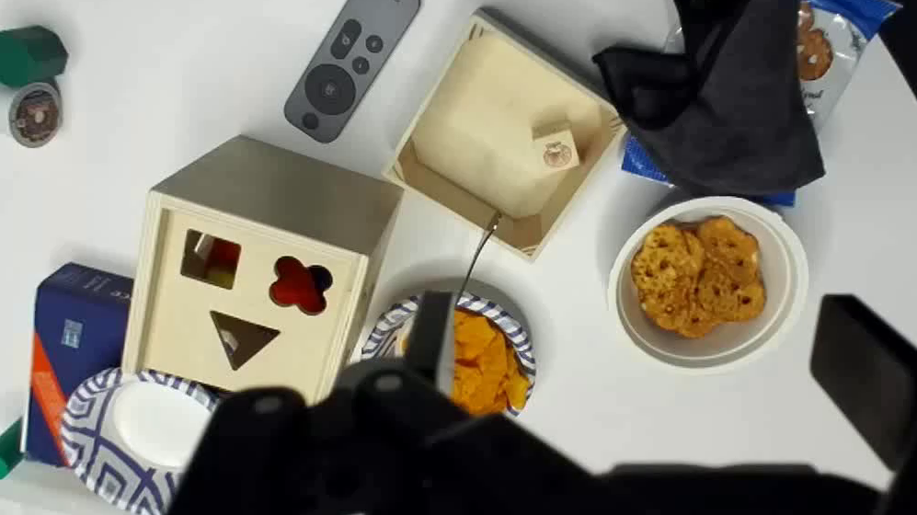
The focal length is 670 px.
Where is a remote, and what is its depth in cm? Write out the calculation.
Pixel: (370, 27)
Endpoints: (324, 37), (379, 71)
Apparent size = √((379 − 324)² + (71 − 37)²) = 65 px
Real size ≈ 4.7 cm
Depth = focal length × real size / apparent size = 670 × 4.7 / 65 = 48.4 cm
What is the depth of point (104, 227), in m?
0.577
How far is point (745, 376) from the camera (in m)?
0.612
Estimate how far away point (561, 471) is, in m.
0.087
